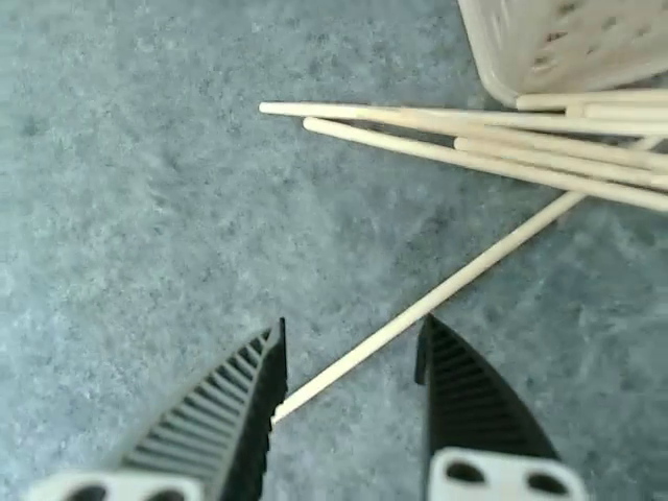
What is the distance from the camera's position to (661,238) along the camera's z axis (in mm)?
170

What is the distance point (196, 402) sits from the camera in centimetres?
9.3

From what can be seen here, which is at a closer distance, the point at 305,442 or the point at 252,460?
the point at 252,460

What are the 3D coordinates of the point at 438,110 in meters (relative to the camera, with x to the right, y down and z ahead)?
(0.042, -0.057, 0.187)

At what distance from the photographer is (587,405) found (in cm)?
17.5

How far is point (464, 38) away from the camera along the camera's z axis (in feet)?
0.61

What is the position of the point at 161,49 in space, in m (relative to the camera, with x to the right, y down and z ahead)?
(-0.081, -0.096, 0.223)

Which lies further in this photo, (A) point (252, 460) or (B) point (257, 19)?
(B) point (257, 19)

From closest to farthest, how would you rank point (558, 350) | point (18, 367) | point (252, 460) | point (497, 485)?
point (497, 485) → point (252, 460) → point (558, 350) → point (18, 367)

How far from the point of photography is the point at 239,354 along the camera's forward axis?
0.358 ft

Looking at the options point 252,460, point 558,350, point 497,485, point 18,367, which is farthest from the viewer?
point 18,367

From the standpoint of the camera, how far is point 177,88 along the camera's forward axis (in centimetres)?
22.0

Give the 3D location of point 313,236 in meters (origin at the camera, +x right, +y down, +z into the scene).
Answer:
(-0.008, -0.007, 0.201)

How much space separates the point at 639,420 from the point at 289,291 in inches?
5.56

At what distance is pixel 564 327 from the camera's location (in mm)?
177

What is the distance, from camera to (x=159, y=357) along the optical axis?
0.717 feet

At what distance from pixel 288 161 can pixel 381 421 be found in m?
0.12

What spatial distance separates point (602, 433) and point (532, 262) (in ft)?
0.22

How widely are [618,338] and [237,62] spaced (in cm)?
19.2

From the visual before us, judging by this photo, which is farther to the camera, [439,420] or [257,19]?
[257,19]

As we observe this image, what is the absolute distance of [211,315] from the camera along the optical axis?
21.2 centimetres

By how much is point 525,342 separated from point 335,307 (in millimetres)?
75

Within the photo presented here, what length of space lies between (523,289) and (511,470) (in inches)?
4.66
